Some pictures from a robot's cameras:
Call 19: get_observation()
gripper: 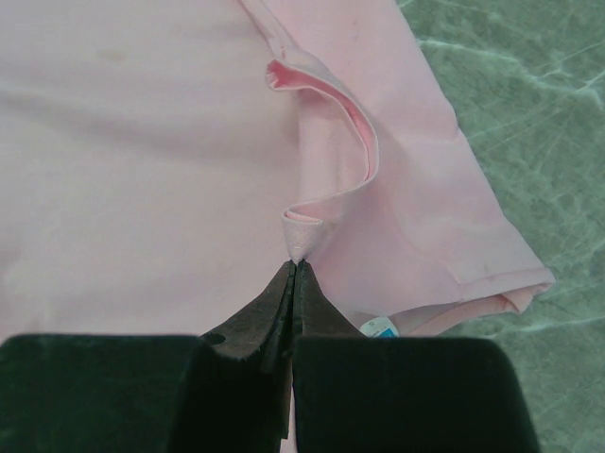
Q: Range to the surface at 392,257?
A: About 26.0 centimetres
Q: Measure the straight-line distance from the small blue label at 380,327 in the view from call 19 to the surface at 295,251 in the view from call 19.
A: About 13.5 centimetres
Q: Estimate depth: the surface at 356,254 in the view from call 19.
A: About 26.6 centimetres
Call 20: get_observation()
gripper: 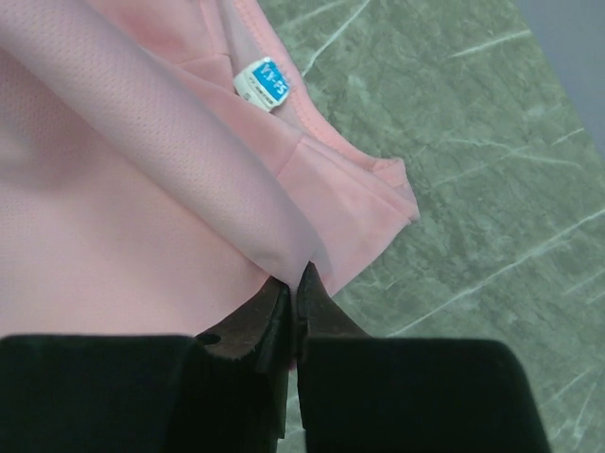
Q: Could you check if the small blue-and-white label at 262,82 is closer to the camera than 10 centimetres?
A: No
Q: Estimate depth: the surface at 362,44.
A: About 22.2 centimetres
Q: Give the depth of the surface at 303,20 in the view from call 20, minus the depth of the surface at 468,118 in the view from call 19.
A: -5.1 centimetres
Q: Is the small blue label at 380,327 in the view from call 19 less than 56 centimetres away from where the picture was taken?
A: Yes
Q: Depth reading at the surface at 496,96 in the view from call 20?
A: About 24.8 centimetres
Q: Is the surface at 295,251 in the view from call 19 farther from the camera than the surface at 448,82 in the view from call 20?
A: No
